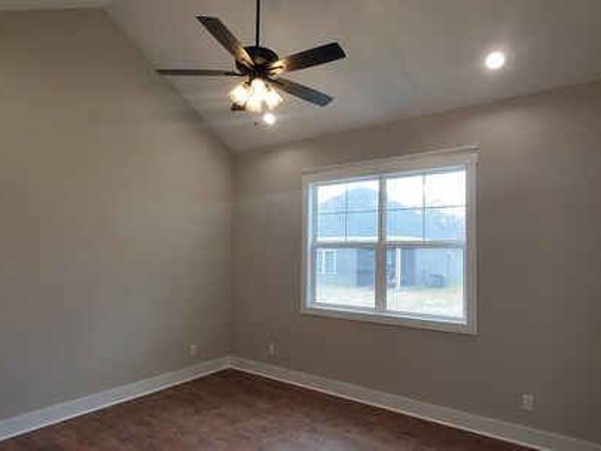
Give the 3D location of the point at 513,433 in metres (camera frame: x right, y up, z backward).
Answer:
(1.67, -1.63, -3.13)

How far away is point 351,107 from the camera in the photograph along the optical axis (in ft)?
12.9

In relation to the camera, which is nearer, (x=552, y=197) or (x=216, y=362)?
(x=552, y=197)

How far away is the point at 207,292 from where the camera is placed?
4.84 meters

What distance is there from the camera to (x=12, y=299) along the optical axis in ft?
10.6

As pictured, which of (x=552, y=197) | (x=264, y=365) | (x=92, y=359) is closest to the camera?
(x=552, y=197)

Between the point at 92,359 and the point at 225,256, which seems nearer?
the point at 92,359

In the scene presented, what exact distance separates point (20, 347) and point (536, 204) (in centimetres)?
428

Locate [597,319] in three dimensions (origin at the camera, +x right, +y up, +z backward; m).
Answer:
(2.12, -0.67, -2.86)

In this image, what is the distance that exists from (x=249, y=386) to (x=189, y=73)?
3.29 meters

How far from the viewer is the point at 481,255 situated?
11.0 feet

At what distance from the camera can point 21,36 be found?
3276mm

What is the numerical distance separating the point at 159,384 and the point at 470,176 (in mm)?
3719

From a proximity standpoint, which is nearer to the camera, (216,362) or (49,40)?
(49,40)

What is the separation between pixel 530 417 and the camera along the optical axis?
308cm

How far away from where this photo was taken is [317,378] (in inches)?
169

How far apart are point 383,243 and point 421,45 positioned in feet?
6.00

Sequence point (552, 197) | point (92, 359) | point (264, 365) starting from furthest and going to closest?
point (264, 365), point (92, 359), point (552, 197)

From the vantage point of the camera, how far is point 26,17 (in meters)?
3.31

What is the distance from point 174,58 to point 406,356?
3709 millimetres

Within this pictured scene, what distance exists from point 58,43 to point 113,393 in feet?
10.6

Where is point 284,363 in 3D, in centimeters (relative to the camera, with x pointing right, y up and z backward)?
(-18, -158, -459)

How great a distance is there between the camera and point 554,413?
2.99 meters
